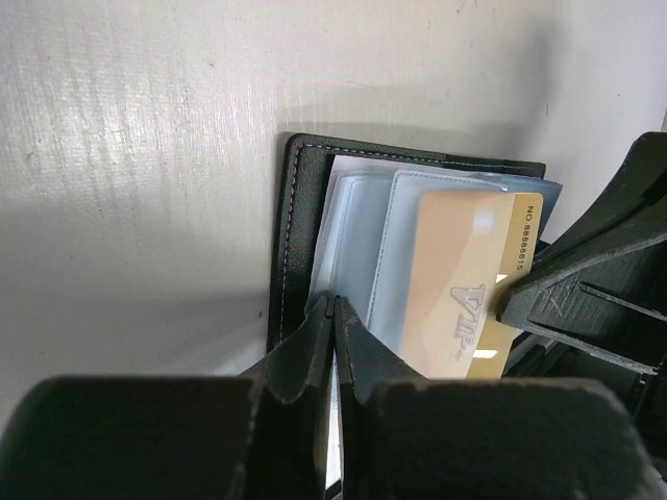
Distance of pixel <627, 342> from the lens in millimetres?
164 mm
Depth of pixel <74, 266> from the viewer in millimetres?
90 mm
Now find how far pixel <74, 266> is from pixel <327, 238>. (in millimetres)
71 mm
